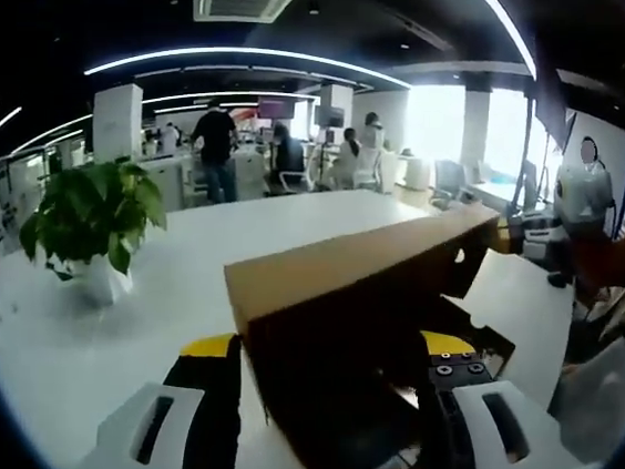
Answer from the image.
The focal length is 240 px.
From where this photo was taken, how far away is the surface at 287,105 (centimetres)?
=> 303.8 cm
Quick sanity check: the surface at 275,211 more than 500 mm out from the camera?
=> Yep
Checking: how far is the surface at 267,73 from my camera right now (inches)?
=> 186.7 in
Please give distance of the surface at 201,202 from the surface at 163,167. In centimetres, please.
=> 72.8 cm
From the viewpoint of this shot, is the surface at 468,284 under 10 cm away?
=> Nope
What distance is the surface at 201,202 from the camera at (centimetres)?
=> 291.8 cm
